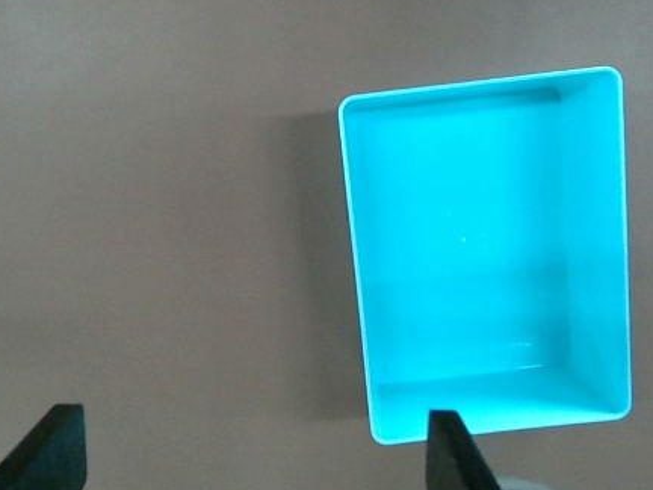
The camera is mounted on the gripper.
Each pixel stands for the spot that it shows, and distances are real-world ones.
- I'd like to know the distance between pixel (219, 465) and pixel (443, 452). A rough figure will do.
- 59 cm
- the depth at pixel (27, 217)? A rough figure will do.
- 60 cm
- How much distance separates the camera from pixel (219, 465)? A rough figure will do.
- 67 cm
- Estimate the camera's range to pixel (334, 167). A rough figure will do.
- 60 cm
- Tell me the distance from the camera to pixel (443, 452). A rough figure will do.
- 13 cm
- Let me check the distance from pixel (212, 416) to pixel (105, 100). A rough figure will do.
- 36 cm
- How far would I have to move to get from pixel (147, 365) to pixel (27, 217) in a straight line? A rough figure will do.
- 20 cm
